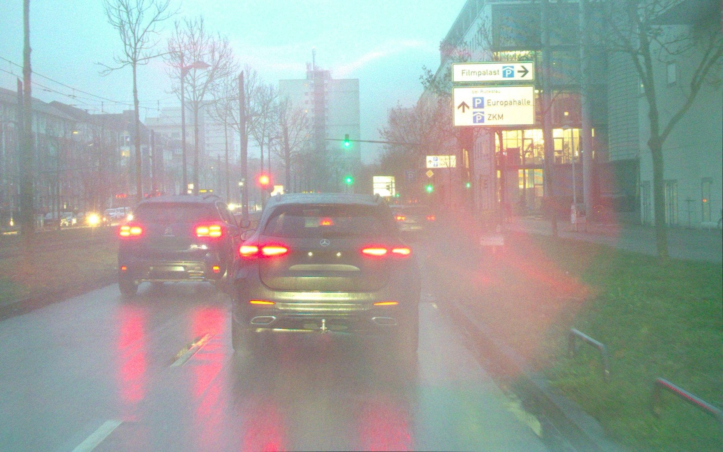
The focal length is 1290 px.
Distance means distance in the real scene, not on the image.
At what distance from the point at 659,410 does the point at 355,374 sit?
386 centimetres

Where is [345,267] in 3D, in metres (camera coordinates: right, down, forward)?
(-0.13, 0.43, 11.87)

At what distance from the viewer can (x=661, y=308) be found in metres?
15.3

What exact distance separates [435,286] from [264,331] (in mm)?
1612

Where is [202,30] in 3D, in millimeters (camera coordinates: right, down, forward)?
(-6042, -7323, 49883)

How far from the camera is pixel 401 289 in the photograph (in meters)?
11.8

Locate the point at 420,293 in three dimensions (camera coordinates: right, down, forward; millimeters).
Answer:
(559, 659, 11828)

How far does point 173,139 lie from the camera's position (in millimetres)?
20331

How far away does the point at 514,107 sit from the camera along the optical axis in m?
31.1

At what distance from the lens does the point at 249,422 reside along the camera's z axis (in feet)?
38.5

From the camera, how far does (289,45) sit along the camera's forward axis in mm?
31031

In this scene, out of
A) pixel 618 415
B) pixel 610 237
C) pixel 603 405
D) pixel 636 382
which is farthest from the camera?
pixel 610 237

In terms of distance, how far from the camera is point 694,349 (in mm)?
11556

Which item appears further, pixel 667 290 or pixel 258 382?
pixel 667 290

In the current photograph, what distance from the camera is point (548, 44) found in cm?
3090

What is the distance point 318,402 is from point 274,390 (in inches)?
16.3

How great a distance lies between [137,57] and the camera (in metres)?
36.4

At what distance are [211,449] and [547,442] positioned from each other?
20.6 m

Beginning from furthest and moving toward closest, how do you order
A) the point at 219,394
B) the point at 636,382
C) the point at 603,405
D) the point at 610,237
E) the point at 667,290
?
the point at 610,237
the point at 667,290
the point at 219,394
the point at 636,382
the point at 603,405

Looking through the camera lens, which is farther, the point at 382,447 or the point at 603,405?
the point at 382,447

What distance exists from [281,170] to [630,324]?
13.1ft

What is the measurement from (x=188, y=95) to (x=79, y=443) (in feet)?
138
